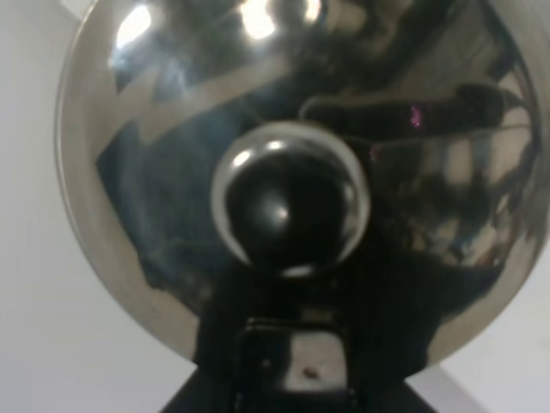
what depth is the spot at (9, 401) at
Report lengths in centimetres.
35 centimetres
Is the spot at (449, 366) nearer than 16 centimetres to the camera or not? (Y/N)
N
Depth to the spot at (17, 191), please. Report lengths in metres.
0.37 metres
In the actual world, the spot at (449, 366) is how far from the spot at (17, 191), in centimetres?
32 centimetres
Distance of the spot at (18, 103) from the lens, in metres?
0.37 metres
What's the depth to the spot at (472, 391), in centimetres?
37 centimetres
